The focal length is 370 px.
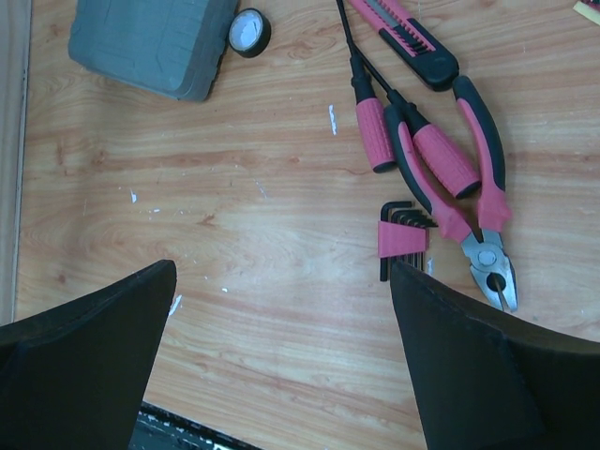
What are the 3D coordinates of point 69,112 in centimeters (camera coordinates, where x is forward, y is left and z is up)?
(48.8, 30.8, 14.8)

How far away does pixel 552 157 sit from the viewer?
233 mm

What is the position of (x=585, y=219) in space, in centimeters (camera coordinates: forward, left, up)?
(22.4, -17.9, 0.2)

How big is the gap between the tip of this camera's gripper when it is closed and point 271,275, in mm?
183

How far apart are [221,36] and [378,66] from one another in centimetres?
15.9

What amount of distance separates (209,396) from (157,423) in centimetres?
8.6

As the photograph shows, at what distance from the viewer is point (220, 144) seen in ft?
1.190

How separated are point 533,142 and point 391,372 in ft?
0.625

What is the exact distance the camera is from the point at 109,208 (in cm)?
44.1

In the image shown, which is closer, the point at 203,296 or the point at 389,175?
the point at 389,175

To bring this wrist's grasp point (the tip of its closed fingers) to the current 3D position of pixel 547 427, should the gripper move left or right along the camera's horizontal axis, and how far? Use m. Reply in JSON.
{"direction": "right", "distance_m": 0.050}

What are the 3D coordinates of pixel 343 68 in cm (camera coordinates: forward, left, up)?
(30.4, -3.9, 12.9)

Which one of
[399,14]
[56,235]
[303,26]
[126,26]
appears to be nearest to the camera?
[399,14]

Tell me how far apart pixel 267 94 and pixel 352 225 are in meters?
0.148

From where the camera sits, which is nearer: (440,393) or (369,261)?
(440,393)

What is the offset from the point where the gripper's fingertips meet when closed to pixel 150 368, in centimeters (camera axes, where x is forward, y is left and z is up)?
(-2.2, 4.5, -3.2)

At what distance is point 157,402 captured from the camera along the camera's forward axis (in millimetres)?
390

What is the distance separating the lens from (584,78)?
0.745ft

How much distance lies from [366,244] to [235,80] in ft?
0.676

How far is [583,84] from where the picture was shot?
22.7 cm

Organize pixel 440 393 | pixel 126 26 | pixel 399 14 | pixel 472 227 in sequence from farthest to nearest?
1. pixel 126 26
2. pixel 399 14
3. pixel 472 227
4. pixel 440 393

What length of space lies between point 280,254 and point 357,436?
0.159 m

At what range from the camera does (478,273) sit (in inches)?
9.40

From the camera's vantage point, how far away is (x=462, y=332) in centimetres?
8.7

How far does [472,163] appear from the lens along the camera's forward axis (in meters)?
0.255

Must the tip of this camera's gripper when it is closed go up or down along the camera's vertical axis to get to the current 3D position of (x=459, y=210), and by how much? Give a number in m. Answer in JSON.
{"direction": "up", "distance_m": 0.028}
